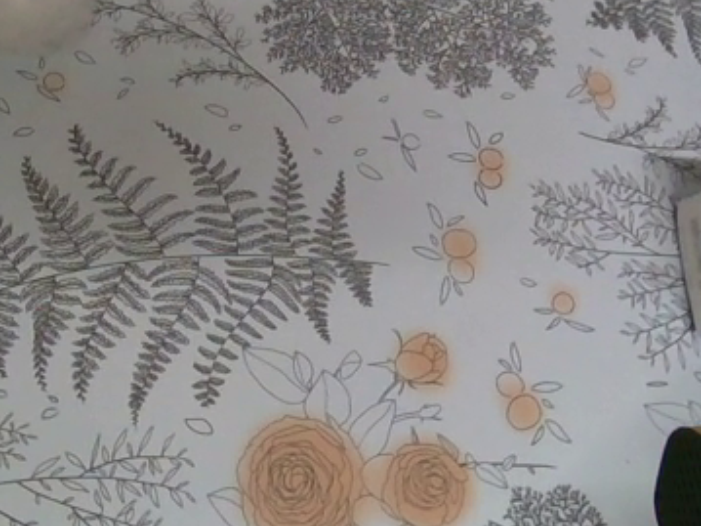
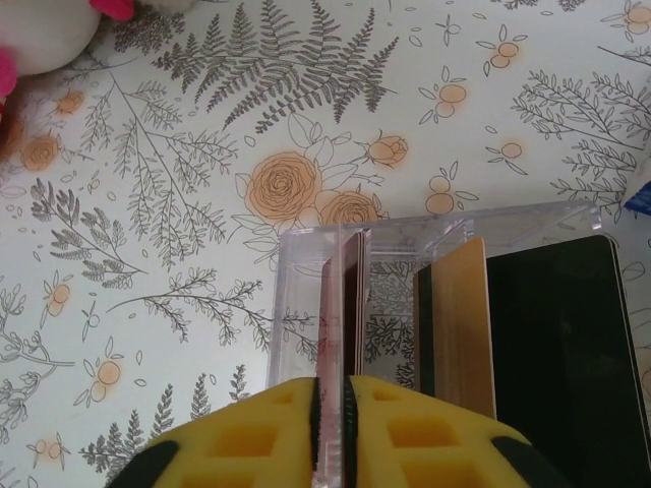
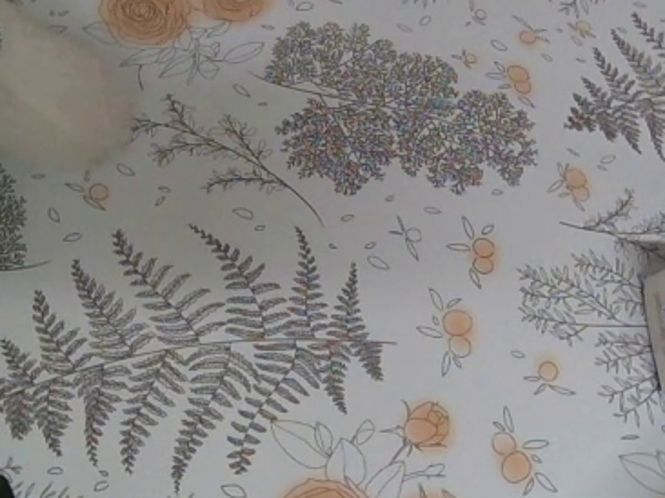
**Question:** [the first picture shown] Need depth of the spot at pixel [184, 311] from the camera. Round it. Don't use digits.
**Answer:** Ten inches.

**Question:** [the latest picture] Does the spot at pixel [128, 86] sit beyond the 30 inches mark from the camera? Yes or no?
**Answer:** No.

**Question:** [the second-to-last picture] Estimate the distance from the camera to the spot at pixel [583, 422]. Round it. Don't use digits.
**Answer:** Four inches.

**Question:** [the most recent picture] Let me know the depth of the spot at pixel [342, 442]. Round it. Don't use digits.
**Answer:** Eleven inches.

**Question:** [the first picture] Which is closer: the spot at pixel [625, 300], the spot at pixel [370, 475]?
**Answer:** The spot at pixel [370, 475].

